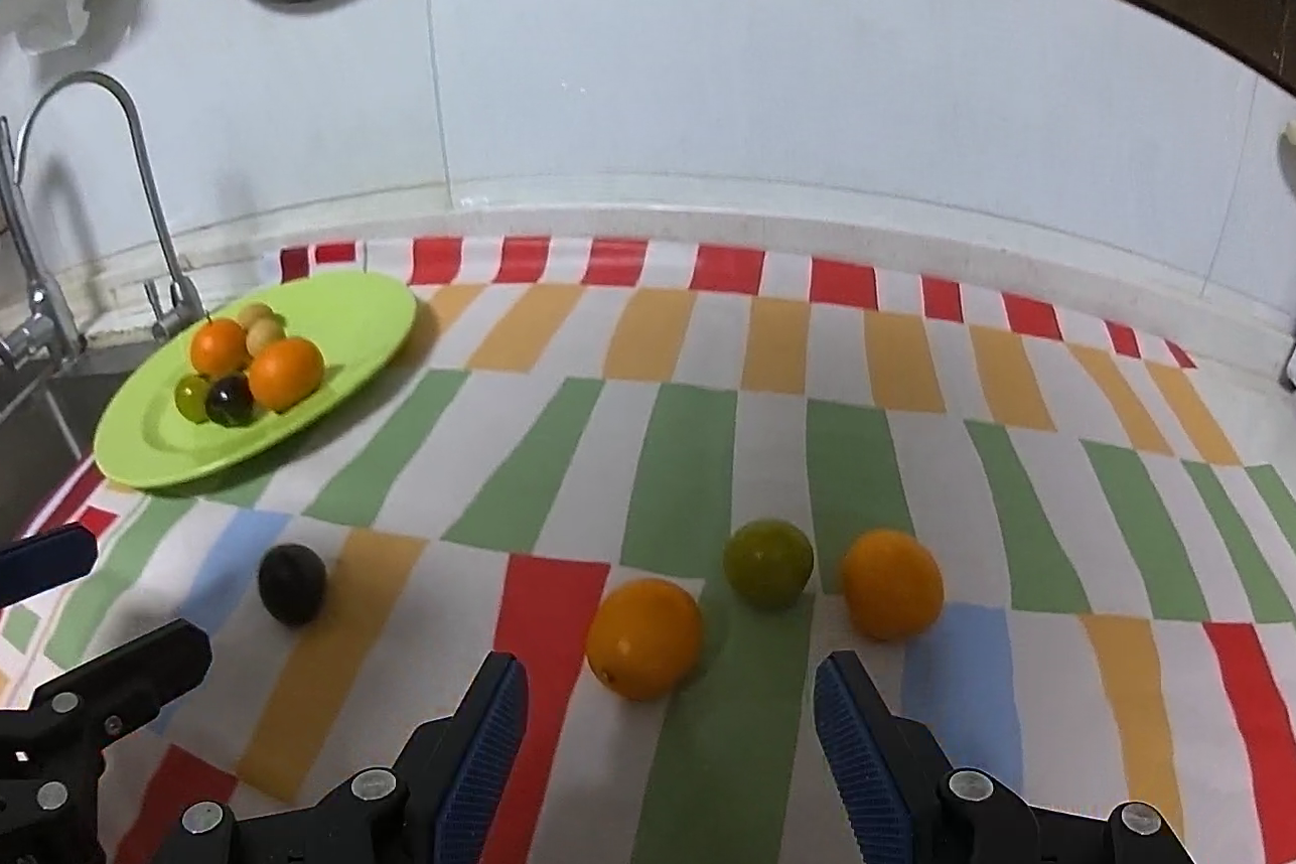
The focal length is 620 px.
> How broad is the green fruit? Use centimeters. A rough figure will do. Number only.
3
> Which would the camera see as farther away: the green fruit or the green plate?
green plate
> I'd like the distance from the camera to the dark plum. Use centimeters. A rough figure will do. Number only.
18
